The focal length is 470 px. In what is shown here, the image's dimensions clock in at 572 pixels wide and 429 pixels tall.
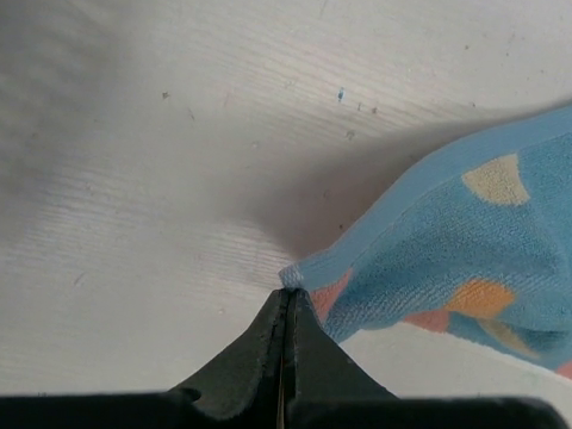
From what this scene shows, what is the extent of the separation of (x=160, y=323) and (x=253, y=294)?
0.153ft

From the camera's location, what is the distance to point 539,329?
0.238 metres

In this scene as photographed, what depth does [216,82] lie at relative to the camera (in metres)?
0.205

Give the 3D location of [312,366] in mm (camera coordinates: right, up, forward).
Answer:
(5, -28, 86)

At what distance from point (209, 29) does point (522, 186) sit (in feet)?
0.562

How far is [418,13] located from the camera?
21.2 centimetres

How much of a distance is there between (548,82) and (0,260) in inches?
10.87

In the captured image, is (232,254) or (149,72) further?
(232,254)

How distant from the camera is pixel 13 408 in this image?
35 millimetres

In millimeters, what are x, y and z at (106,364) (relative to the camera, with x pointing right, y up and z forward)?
(-87, -73, 229)

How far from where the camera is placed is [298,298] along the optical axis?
0.133 metres

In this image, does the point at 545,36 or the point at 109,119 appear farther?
the point at 545,36

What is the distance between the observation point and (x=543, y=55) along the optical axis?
8.96 inches

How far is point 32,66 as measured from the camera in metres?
0.192

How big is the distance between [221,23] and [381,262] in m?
0.126

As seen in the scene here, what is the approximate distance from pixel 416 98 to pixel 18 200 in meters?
0.185

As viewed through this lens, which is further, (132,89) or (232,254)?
(232,254)

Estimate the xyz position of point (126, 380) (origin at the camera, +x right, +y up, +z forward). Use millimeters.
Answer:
(-78, -82, 233)

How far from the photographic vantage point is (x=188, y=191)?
0.706 ft

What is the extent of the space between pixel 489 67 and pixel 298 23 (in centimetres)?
9.8

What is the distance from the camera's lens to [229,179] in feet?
0.712
